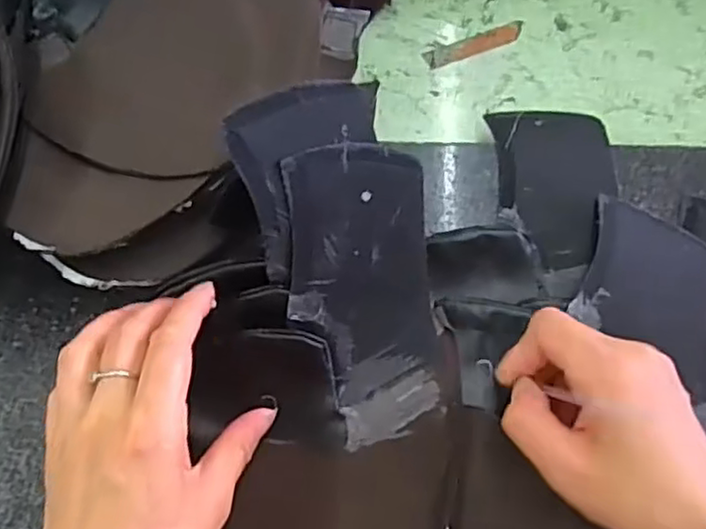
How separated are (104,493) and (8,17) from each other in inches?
11.12

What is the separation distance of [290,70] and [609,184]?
202mm

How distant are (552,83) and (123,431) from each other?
1.153ft

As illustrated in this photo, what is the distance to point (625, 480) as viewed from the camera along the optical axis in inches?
10.74

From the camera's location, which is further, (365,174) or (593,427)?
(365,174)

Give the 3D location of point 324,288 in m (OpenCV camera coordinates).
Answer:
(-0.014, 0.012, 0.342)

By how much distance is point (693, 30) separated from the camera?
1.532ft

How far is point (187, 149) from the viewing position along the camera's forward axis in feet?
1.094

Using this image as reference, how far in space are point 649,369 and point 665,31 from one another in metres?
0.294

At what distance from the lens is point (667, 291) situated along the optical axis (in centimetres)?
36.4

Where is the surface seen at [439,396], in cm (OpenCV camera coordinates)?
(4.4, 6.7, 34.2)

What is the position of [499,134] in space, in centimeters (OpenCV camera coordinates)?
(9.2, -8.2, 41.3)

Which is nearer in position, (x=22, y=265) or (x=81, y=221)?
(x=81, y=221)

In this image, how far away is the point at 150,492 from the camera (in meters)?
0.274

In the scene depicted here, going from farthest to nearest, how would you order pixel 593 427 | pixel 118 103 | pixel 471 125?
pixel 471 125, pixel 118 103, pixel 593 427

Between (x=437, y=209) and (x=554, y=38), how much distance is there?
0.171m

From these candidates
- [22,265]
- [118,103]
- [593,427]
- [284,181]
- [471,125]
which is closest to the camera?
[593,427]

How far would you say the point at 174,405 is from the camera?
0.946ft

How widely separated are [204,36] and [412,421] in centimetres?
22.7

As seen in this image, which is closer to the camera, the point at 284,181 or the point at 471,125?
the point at 284,181

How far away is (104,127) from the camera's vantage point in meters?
0.347

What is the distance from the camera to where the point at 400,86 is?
0.460 m

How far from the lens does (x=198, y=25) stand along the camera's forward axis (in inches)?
13.83
